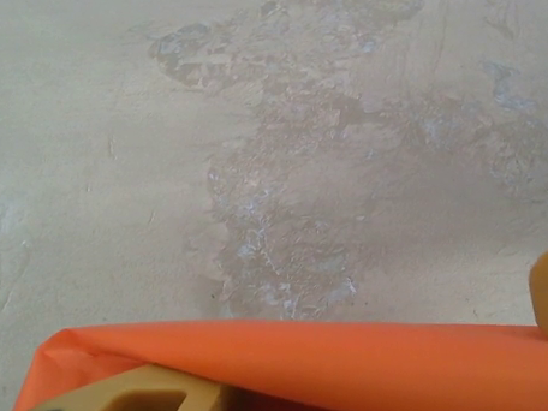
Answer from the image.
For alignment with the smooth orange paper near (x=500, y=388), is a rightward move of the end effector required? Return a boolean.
True
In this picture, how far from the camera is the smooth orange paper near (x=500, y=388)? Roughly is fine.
2 inches
